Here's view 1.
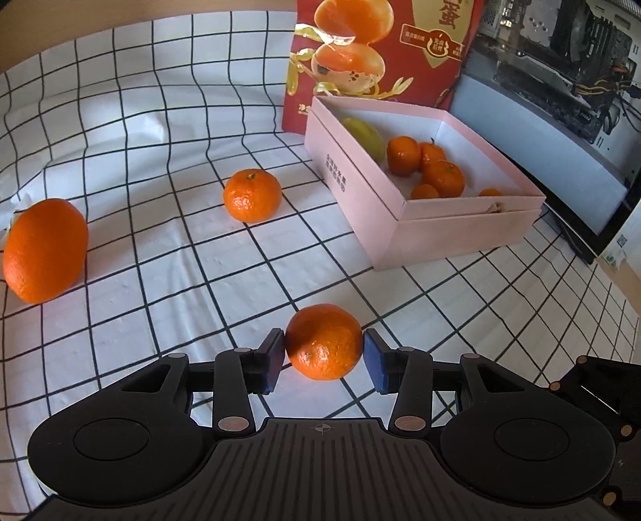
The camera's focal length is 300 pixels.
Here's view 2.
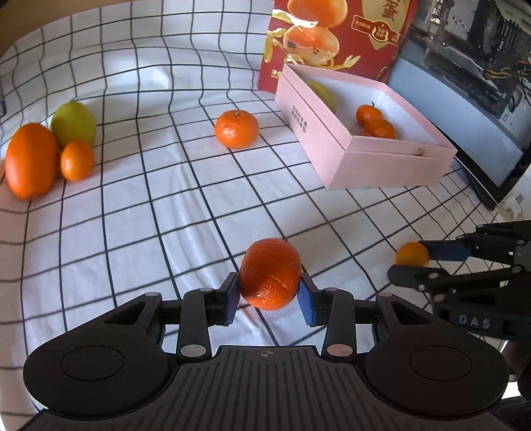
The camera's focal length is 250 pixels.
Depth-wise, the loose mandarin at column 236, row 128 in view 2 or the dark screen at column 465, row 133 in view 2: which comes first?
loose mandarin
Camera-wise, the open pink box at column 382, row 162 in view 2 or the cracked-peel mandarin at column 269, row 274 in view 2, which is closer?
cracked-peel mandarin
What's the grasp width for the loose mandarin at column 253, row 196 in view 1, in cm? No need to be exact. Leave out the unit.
5
